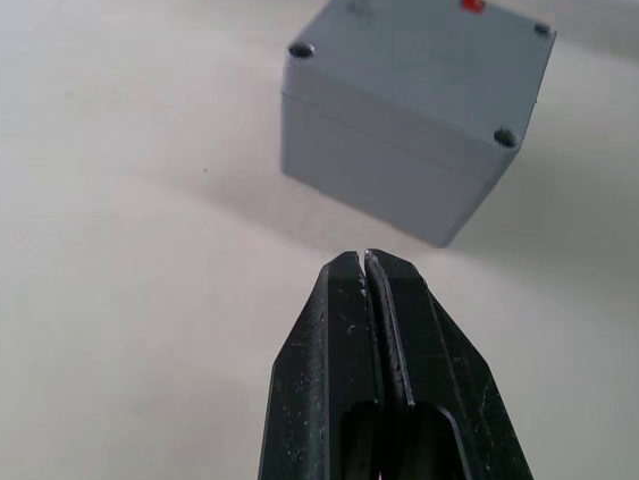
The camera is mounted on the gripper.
- estimated depth of the point at 318,117 (centimetres): 15.0
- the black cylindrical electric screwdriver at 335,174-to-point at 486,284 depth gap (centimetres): Not in the image.
- lid in view: Yep.
- Euclidean distance the point at 228,227 to the point at 411,230 (centimetres): 7.1
